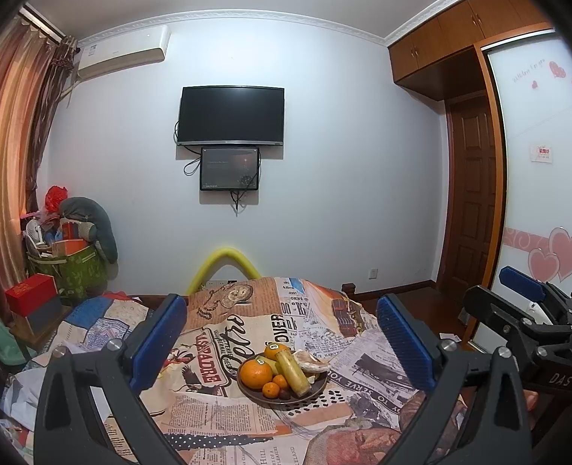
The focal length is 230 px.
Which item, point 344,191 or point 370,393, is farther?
point 344,191

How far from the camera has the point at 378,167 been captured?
69.63 inches

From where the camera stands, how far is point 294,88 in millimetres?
1500

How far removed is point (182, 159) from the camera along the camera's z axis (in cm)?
143.0

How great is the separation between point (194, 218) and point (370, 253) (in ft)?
4.762

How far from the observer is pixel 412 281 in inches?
83.48

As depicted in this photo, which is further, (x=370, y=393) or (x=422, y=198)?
(x=422, y=198)

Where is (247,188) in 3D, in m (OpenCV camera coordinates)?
(-0.255, -0.288, 1.495)

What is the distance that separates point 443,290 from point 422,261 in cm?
40.9

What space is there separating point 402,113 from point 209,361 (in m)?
2.269

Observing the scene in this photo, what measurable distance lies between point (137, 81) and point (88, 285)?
60.35 inches

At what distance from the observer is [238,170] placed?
1.456 metres

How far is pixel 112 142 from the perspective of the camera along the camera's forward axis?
1262 millimetres

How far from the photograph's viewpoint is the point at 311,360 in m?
0.445

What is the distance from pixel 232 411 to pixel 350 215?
5.439 ft

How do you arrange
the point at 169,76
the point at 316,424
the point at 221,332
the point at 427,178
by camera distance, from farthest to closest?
the point at 427,178
the point at 169,76
the point at 221,332
the point at 316,424

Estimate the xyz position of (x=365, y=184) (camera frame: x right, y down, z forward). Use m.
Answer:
(0.647, -0.389, 1.771)

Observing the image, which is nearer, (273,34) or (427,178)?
(273,34)

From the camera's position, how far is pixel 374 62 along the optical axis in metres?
1.577

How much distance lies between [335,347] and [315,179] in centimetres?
132.0

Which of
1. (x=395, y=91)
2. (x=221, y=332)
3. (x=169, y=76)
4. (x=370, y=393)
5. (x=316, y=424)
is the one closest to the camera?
(x=316, y=424)

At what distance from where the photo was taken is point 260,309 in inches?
28.37

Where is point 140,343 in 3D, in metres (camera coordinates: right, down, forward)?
(-0.053, 0.041, 0.065)
